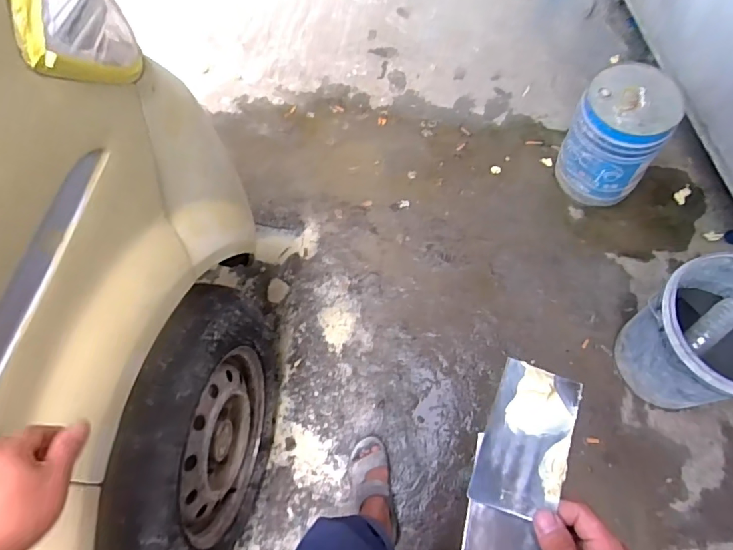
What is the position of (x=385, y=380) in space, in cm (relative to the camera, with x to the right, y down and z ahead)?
(5.7, 30.0, 133.6)

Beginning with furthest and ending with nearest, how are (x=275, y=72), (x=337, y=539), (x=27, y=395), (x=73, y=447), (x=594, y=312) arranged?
(x=275, y=72) → (x=594, y=312) → (x=337, y=539) → (x=27, y=395) → (x=73, y=447)

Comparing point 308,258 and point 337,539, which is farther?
point 308,258

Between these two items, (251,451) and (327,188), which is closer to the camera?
(251,451)

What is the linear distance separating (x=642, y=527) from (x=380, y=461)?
0.688 metres

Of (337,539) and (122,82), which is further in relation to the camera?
(337,539)

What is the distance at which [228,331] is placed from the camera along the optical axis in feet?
3.028

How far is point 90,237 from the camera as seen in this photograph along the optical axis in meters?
0.587

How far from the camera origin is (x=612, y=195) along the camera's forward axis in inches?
56.25

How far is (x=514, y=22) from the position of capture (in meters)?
1.800

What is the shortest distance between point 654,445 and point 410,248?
35.45 inches

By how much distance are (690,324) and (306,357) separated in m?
1.048

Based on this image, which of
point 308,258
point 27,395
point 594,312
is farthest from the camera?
point 308,258

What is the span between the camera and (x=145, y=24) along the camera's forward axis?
80.69 inches

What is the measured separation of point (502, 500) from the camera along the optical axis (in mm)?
385

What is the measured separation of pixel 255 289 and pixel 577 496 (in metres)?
1.081

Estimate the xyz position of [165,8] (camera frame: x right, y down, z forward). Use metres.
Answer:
(-0.843, -1.129, 2.095)

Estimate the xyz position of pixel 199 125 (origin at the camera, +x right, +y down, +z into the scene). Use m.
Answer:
(-0.270, -0.245, 0.803)

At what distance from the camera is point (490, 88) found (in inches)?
68.76

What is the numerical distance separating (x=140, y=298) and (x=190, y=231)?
0.525ft

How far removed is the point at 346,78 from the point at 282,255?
2.586 feet

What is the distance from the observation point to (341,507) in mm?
1212

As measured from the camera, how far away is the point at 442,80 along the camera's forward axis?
5.837 feet
